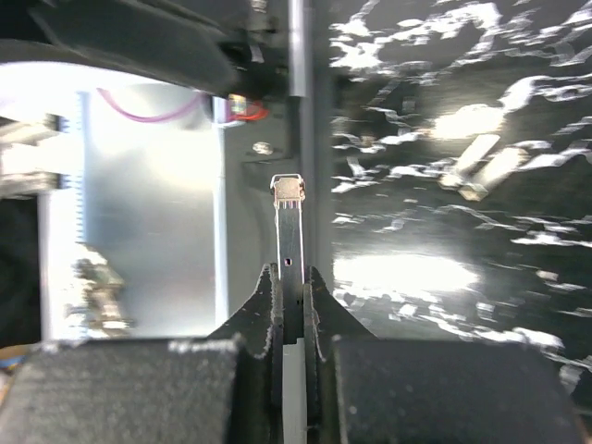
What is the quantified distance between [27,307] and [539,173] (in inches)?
39.39

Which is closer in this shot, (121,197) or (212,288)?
(212,288)

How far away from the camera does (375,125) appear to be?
14.92 inches

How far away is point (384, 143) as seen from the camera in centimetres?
37.4

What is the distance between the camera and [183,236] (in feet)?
1.701

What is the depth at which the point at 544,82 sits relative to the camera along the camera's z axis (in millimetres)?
305

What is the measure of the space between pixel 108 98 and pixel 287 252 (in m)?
0.609

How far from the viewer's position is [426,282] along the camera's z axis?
14.08 inches

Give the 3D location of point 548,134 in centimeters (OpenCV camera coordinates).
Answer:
(21.1, -7.8, 30.5)

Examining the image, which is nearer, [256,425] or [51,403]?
[51,403]

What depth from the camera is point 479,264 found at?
334 millimetres

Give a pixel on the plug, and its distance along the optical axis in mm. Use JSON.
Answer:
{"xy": [289, 227], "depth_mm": 121}

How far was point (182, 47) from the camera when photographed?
15.7 centimetres

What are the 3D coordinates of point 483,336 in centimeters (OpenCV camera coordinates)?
(17.0, 10.2, 33.3)

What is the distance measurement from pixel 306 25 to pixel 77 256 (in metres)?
0.552

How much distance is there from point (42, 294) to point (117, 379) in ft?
2.921

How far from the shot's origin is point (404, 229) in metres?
0.367

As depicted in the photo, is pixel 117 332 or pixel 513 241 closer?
pixel 513 241
